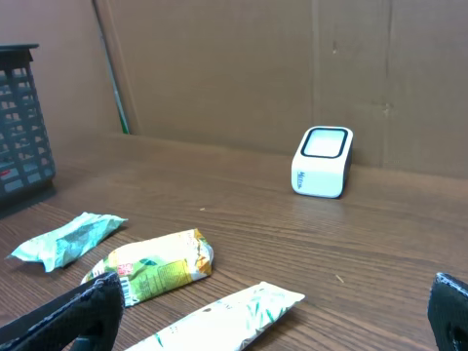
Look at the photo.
Q: How far must you still advance to be level with the white barcode scanner?
A: 16.2 inches
Q: fingertips—the packet at pixel (163, 262) distance?
A: 11.3 inches
Q: what's the side-to-side gap from the fingers to the white barcode scanner
A: right by 2.9 inches
